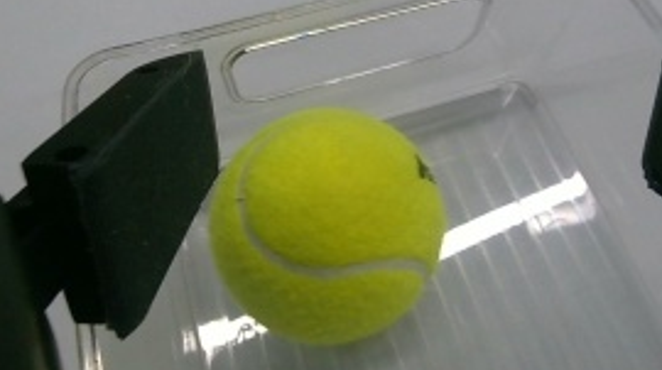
Operator: Where in the image can you see the yellow tennis ball?
Robot: <324, 226>
